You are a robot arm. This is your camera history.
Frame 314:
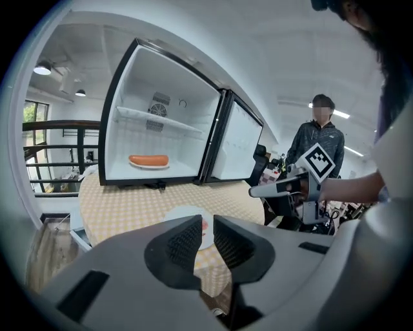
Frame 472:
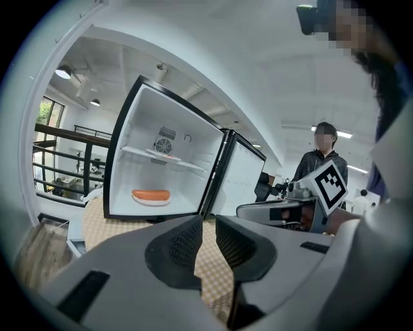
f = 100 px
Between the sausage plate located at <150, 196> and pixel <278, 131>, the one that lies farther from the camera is pixel <278, 131>.
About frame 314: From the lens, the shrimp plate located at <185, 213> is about 28.7 cm away.
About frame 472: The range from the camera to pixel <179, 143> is 54.6 cm.
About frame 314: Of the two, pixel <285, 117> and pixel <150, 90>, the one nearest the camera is pixel <150, 90>.
